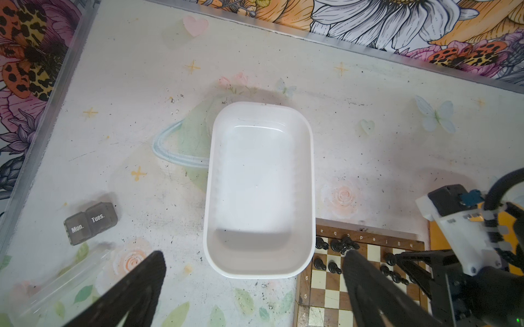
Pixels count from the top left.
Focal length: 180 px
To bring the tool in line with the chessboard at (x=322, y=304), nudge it right.
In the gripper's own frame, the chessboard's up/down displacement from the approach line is 9.9 in down.
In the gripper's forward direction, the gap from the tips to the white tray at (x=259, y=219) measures 7.3 in.
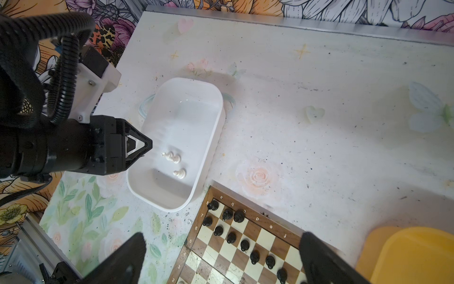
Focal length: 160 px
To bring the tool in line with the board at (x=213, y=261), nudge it left.
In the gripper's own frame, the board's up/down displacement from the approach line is 8.6 in down.
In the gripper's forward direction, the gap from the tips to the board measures 4.5 in.
